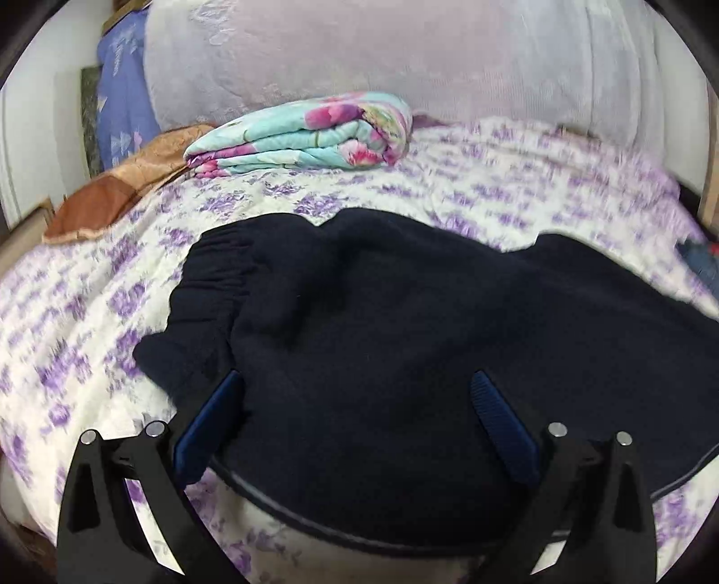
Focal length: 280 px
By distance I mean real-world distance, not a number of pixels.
The distance from pixel (334, 293) to pixel (333, 378) is 4 cm.
How much farther pixel (437, 259) is than pixel (334, 293) from the camera: 2 cm.
The camera sees pixel (482, 500) at a depth of 7 cm.
